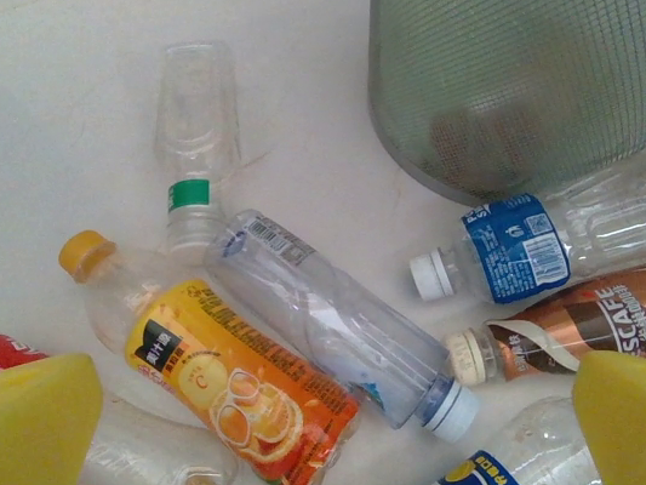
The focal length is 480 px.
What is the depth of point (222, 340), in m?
0.257
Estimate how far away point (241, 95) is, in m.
0.408
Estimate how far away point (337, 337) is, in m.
0.271
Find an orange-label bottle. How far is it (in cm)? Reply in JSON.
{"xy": [278, 411], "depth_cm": 23.7}
